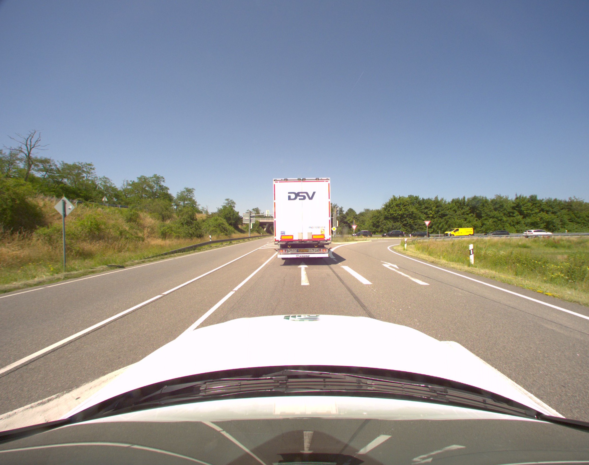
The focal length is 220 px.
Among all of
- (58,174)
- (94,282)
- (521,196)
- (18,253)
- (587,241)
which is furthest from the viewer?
(521,196)

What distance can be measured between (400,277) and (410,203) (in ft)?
182

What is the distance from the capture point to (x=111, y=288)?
6362 millimetres

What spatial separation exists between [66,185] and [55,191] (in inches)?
63.3

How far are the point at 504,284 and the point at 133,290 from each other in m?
10.4

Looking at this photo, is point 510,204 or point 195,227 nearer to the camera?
point 195,227

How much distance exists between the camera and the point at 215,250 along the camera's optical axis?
20.0 metres

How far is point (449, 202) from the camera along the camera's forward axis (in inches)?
2275

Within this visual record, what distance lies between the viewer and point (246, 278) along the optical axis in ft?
24.2

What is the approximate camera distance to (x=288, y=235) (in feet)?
32.7

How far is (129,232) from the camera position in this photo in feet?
62.2

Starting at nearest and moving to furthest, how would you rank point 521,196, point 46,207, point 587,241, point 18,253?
point 18,253, point 46,207, point 587,241, point 521,196

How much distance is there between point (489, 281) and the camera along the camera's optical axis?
6.74 m

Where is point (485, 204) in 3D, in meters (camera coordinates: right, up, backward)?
(46.44, 6.55, -54.65)

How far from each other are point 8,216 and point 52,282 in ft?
31.3

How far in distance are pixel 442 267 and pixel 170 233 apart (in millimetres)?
26767

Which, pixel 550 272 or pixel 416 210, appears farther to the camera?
pixel 416 210

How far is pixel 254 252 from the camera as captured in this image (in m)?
17.2

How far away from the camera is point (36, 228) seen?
13.7 metres

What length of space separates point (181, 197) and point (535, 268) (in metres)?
88.2

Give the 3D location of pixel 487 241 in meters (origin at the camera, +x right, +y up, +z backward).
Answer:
(28.73, -1.61, -33.47)

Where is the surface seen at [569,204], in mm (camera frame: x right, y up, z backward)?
(68316, 6602, -55609)
